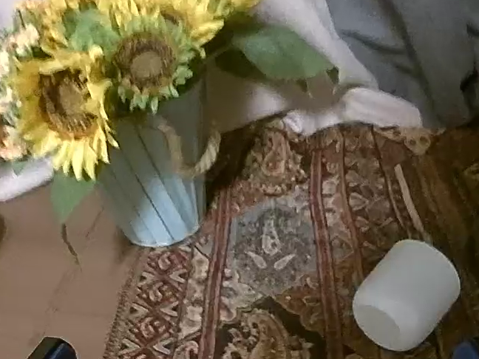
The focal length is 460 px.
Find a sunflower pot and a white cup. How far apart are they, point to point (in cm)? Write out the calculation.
Sunflower pot: pixel (157, 204), depth ≈ 43.0 cm
White cup: pixel (399, 304), depth ≈ 30.6 cm
Difference across the image ≈ 21.1 cm
Depth difference = 43.0 − 30.6 = 12.4 cm
Total distance = √(difference across the image² + depth difference²) = √(21.1² + 12.4²) = 24.5 cm
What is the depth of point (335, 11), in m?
0.51
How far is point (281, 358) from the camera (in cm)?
34.4
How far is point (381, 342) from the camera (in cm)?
33.0
